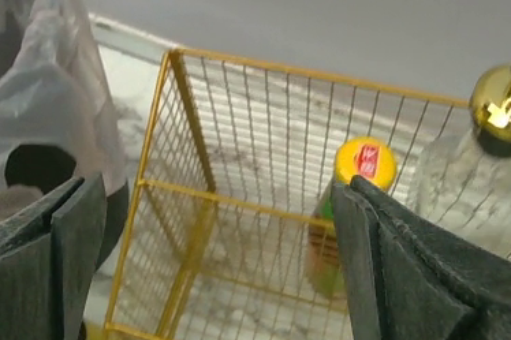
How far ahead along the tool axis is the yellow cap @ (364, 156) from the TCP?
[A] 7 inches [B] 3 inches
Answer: B
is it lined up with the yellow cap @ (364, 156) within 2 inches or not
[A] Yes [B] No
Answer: B
